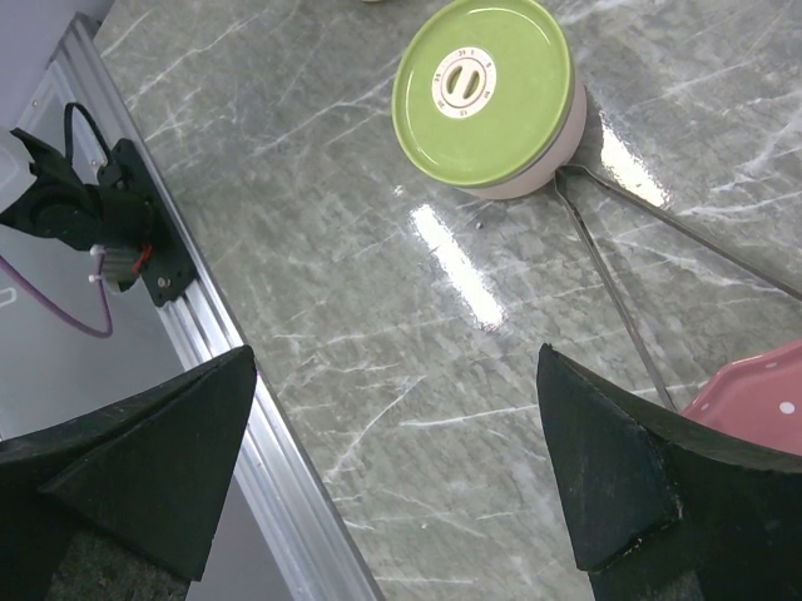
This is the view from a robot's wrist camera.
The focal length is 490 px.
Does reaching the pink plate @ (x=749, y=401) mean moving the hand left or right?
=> right
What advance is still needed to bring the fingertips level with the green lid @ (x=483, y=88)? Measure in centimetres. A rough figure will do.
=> approximately 21 centimetres
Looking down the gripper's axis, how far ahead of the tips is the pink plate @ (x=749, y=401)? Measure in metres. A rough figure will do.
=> approximately 0.06 metres
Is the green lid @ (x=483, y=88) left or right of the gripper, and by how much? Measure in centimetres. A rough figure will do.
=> 5 centimetres to the right
